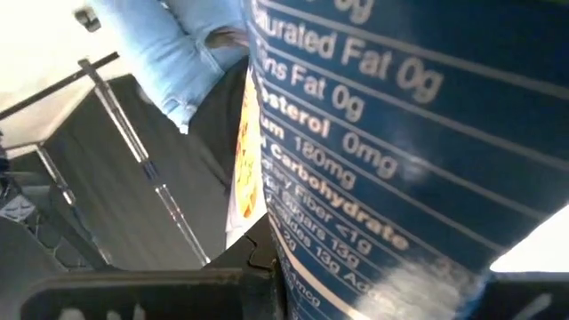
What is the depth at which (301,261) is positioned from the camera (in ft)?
0.217

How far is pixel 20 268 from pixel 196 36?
101.30 inches

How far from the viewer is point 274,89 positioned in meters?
0.061

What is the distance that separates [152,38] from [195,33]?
0.081 m

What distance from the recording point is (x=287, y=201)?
0.220 feet

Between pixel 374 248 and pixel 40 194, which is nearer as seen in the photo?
pixel 374 248

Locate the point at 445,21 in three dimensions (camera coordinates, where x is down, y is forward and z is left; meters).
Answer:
(-0.021, 0.043, -0.024)

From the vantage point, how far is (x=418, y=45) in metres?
0.045

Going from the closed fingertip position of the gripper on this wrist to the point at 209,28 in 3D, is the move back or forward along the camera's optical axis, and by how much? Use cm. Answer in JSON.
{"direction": "forward", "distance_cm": 46.6}

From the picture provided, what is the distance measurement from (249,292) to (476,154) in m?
0.040

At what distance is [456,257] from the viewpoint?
0.162ft

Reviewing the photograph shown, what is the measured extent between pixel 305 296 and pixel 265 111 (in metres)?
0.043

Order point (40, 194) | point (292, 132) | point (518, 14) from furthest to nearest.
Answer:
1. point (40, 194)
2. point (292, 132)
3. point (518, 14)

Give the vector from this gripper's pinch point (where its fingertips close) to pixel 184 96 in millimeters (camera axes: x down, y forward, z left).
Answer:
(-145, 433, 204)

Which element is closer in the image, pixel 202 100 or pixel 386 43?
pixel 386 43

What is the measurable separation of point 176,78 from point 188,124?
0.087 meters

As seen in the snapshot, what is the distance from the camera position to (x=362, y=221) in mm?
57

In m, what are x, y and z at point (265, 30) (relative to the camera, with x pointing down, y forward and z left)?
(-0.027, 0.058, 0.004)

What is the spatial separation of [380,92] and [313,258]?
0.038 meters

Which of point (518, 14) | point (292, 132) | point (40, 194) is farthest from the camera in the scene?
point (40, 194)

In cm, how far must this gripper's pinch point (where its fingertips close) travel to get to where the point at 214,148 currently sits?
44.0

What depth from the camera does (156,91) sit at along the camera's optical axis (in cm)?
54.3

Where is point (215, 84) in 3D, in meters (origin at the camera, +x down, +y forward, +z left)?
(-0.152, 0.556, 0.139)

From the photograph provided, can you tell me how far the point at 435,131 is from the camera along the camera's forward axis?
0.047 m

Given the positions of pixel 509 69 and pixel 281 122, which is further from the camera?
pixel 281 122

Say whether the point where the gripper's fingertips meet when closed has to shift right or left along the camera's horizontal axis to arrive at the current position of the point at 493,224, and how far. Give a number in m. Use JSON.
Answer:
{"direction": "right", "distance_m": 0.024}

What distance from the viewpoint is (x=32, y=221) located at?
468 mm
